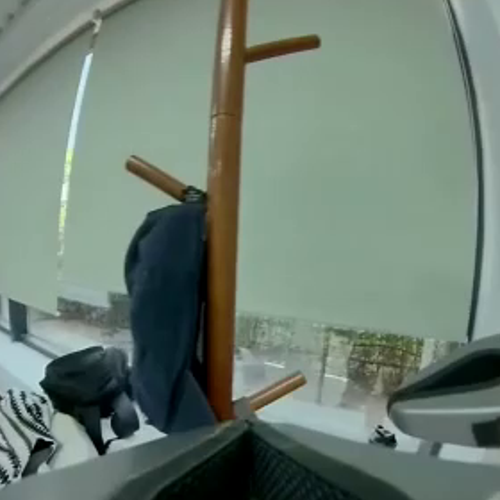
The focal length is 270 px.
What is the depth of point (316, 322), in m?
0.788
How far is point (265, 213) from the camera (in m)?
0.824
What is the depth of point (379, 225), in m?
0.697
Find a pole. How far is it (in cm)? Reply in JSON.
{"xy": [222, 320], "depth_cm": 25.2}
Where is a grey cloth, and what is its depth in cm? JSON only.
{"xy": [166, 250], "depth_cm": 21.3}
